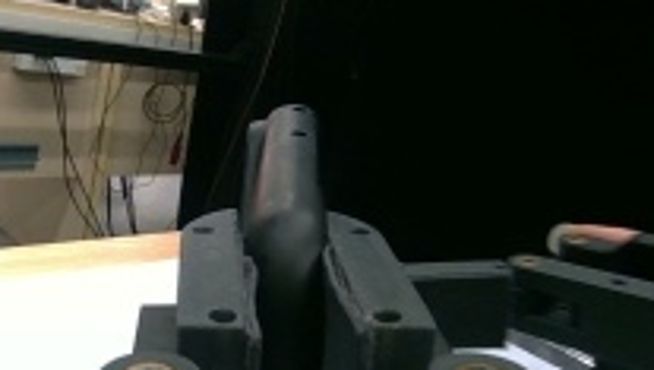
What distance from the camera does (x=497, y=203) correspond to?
1430 mm

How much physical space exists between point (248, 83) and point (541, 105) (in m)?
0.629

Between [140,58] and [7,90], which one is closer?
[140,58]

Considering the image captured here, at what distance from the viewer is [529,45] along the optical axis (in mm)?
1384

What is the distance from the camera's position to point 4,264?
1.752 ft

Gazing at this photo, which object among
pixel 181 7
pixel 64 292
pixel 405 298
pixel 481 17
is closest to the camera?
pixel 405 298

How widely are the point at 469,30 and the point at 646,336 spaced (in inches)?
53.07

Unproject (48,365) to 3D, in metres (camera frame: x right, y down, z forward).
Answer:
(-0.169, 0.110, 0.391)

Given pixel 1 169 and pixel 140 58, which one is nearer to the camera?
pixel 140 58

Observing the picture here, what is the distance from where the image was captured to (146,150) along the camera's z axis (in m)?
1.844

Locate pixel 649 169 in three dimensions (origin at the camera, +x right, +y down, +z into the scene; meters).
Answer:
(0.526, -0.023, 1.255)

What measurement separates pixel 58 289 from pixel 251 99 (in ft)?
3.749

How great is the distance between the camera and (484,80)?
144.6cm

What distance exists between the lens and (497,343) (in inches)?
7.72

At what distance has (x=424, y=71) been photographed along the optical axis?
153.9 cm

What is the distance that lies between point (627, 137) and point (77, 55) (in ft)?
3.230

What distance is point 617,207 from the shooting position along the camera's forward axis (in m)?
1.289

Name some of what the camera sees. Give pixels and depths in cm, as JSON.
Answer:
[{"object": "phone case", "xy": [282, 191], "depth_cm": 10.8}]
